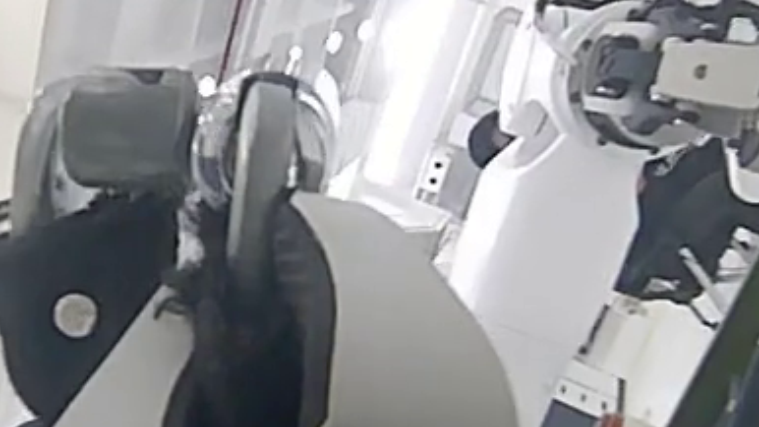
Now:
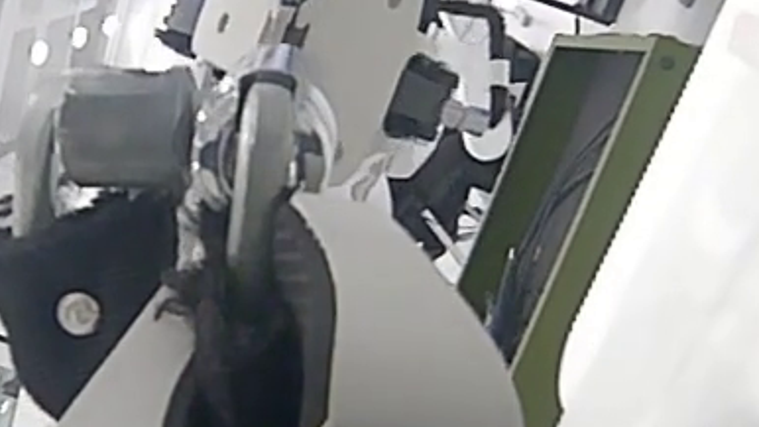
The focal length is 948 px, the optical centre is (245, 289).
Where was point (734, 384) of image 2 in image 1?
out of view
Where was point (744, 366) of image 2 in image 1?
out of view
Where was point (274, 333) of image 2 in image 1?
moved
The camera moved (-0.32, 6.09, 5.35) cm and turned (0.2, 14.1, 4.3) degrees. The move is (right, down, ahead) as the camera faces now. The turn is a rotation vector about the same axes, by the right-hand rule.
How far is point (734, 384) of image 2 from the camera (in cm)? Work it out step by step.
Same point in image 1: out of view, so can't triangulate
Depth by eye ≈ 43.6 cm
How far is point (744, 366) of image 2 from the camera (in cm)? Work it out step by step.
Same point in image 1: out of view, so can't triangulate
Depth by eye ≈ 43.1 cm
